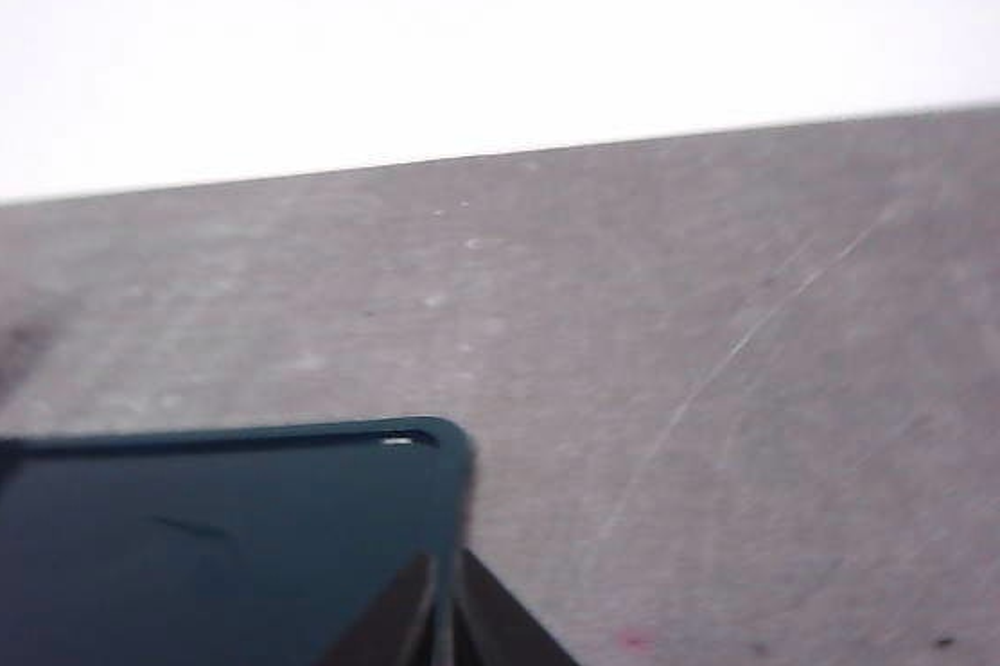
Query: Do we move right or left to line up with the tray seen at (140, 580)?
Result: Left.
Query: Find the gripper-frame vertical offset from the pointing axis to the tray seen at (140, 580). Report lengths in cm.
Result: 11.2 cm down.
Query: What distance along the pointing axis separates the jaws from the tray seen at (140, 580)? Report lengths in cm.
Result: 15.8 cm.
